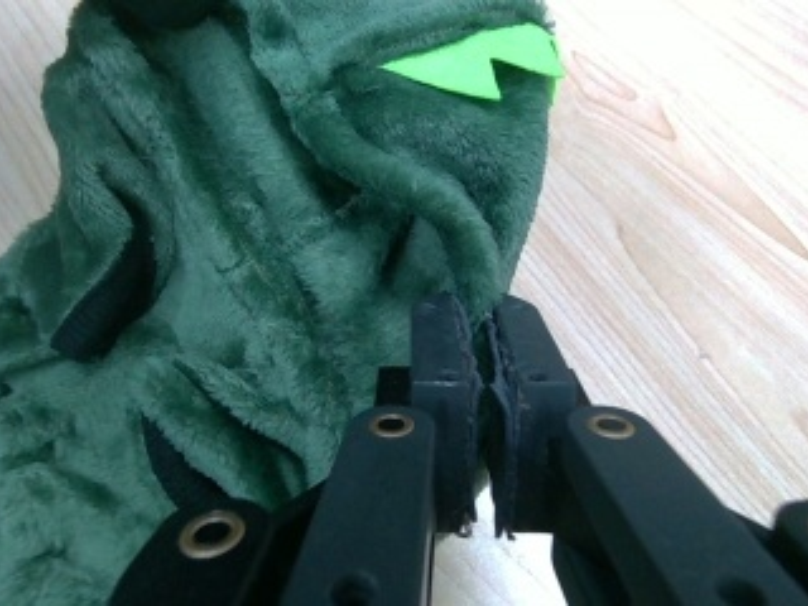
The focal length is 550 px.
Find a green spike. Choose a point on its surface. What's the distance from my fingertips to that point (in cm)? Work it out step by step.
Where the fingertips would meet: pixel (466, 334), depth ≈ 11.2 cm
Green spike: pixel (453, 69), depth ≈ 9.7 cm
Forward = object depth - fingertip depth = 9.7 - 11.2 = -1.5 cm
Right of the fingertips ≈ -0.4 cm
Down from the fingertips ≈ -4.8 cm
Total distance = √(forward² + right² + down²) = √((-1.5)² + (-0.4)² + (-4.8)²) = 5.0 cm
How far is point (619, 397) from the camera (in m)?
0.189
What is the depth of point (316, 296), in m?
0.111
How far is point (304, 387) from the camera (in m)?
0.106
